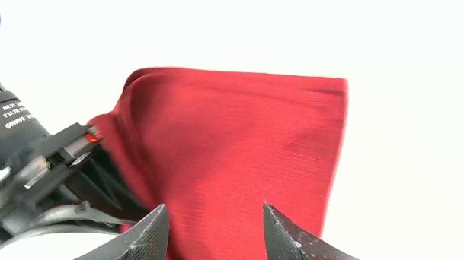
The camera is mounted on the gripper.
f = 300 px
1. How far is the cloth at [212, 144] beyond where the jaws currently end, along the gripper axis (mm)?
approximately 101 mm
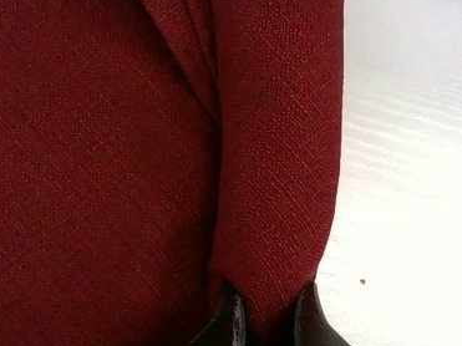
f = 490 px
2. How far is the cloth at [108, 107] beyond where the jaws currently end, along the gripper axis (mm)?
approximately 55 mm
